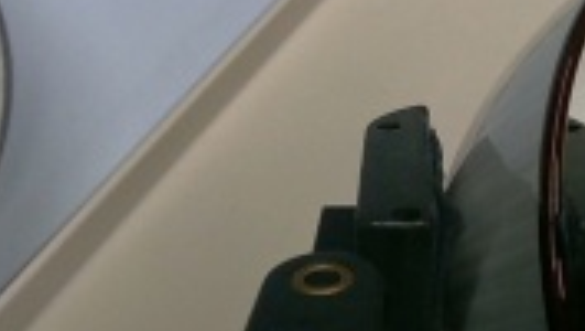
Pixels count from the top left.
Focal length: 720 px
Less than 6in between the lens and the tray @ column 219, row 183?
no
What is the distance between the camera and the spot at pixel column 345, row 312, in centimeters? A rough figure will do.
7cm
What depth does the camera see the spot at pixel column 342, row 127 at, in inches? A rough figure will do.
10in
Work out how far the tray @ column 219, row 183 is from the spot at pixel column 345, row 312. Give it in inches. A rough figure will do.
7in
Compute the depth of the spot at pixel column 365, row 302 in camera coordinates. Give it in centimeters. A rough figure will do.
7cm
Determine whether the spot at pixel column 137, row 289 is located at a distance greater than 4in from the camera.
yes
